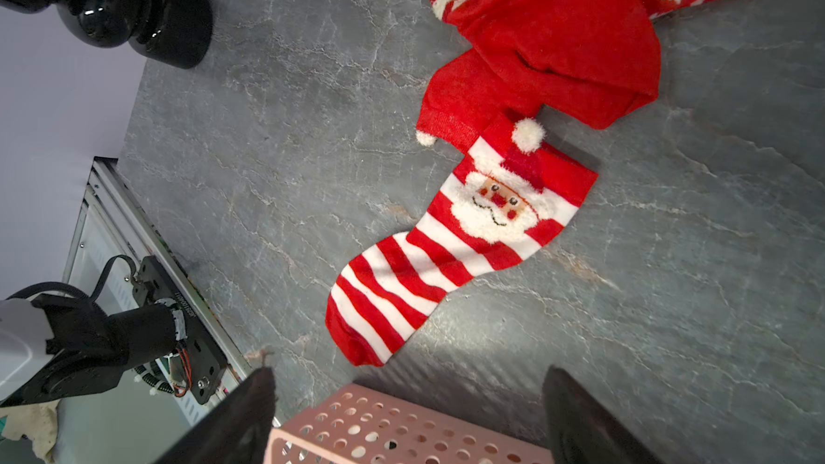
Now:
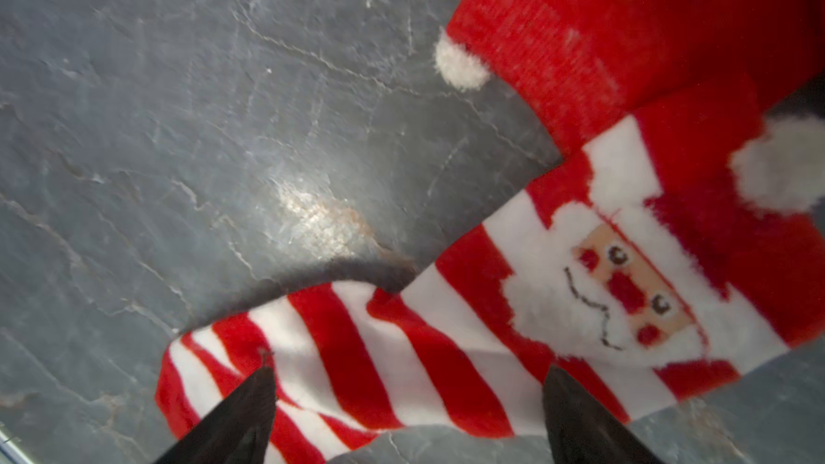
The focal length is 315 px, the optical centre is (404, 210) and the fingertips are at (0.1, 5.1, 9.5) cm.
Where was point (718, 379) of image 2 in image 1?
[555, 230]
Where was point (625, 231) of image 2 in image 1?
[497, 178]
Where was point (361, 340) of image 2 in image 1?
[407, 257]
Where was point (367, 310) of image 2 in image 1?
[406, 241]
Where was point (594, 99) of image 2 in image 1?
[467, 134]
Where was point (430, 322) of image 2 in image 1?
[431, 239]
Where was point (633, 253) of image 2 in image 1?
[501, 185]
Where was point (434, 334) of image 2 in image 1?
[434, 246]
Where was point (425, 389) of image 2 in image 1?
[436, 272]
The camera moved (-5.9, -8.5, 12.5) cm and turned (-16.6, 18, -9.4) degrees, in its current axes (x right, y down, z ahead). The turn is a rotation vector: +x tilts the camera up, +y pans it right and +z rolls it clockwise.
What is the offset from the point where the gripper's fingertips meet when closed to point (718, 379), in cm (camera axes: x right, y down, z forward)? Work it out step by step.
Match in image 1: (555, 230)
Lens distortion: small
With the camera's turn undone = (555, 230) rotated by (16.6, -18, 9.4) degrees = (450, 155)
Parallax in x = 450 - 718 = -268 px
Pixels from centre = 450 - 404 = 46 px
Depth = (focal length · move right - pixels from centre · move ahead) / parallax = (315 · (-5.9) - 46 · 12.5) / (-268) = (-1858.5 - 575) / (-268) = -2433.5 / (-268) = 9.1 cm
Right of the camera ≈ 9.1 cm
Down from the camera ≈ 4.6 cm
Offset = (right, down, depth) - fingertips = (9.1, 4.6, 9.1) - (0.1, 5.1, 9.5) = (9.0, -0.5, -0.4) cm
Between the fingers? no
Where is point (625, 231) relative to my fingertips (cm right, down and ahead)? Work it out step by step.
Match in image 1: (497, 178)
Lens distortion: small
With the camera's turn undone = (497, 178) rotated by (16.6, -18, 9.4) degrees = (410, 92)
Parallax in x = 410 - 625 = -215 px
Pixels from centre = 410 - 404 = 6 px
Depth = (focal length · move right - pixels from centre · move ahead) / parallax = (315 · (-5.9) - 6 · 12.5) / (-215) = (-1858.5 - 75) / (-215) = -1933.5 / (-215) = 9.0 cm
Right of the camera = (x - centre x) · depth / focal length = (625 - 404) · 9.0 / 315 = 6.3 cm
Down from the camera = (y - centre y) · depth / focal length = (231 - 210) · 9.0 / 315 = 0.6 cm
Offset = (right, down, depth) - fingertips = (6.3, 0.6, 9.0) - (0.1, 5.1, 9.5) = (6.2, -4.5, -0.5) cm
Between the fingers? no
